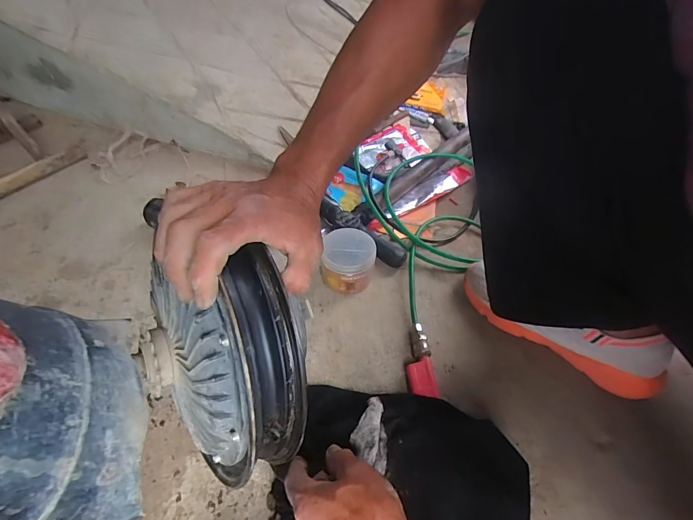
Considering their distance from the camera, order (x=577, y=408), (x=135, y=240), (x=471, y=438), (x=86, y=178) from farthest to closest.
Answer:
(x=86, y=178)
(x=135, y=240)
(x=577, y=408)
(x=471, y=438)

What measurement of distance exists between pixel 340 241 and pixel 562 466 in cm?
40.5

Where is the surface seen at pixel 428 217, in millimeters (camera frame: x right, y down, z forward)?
(161, -84, 714)

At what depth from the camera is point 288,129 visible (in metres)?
0.832

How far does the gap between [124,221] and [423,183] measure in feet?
1.961

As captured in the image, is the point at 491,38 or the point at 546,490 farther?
the point at 546,490

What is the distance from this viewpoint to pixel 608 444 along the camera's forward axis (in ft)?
1.527

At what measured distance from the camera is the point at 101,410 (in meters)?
0.150

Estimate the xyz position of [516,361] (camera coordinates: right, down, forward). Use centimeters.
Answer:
(23.8, 14.2, 51.1)

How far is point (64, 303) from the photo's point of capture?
1.876 ft

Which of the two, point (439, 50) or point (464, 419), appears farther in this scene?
point (464, 419)

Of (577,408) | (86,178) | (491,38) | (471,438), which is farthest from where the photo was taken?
(86,178)

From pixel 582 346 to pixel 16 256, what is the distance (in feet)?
2.947

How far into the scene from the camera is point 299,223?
31.2 centimetres

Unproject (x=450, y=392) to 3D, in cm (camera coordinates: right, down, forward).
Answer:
(13.9, 17.6, 48.8)

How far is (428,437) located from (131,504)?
0.313 meters

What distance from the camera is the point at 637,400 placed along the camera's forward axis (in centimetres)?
49.3

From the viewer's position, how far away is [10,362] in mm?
122

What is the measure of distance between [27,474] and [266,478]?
345 mm

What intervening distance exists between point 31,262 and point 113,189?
0.202 metres

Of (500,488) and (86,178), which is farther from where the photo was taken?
(86,178)

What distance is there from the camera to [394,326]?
543 mm

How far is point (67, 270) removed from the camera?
614mm
